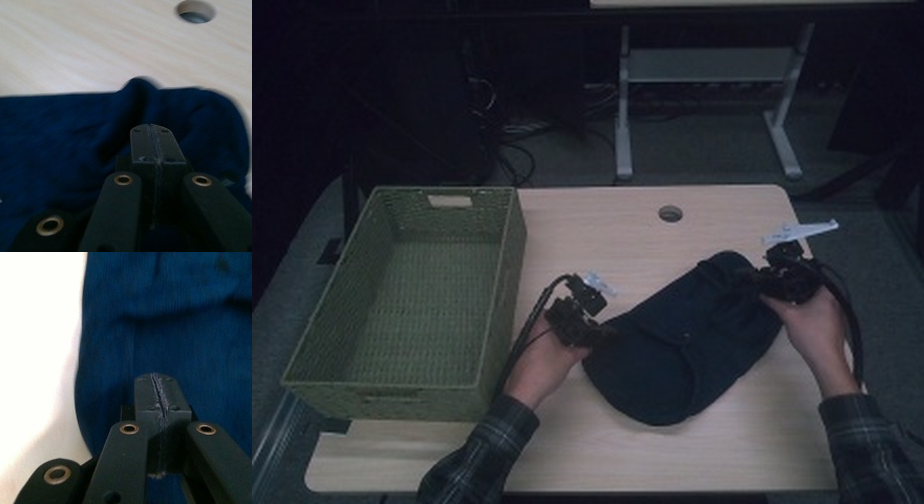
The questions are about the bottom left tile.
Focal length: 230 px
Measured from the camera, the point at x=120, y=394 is 14 cm away.
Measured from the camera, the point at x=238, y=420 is 16 cm away.
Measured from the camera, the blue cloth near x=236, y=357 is 17 cm away.
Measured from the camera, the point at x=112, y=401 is 14 cm away.
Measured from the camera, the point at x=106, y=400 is 14 cm away.
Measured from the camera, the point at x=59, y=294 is 17 cm away.
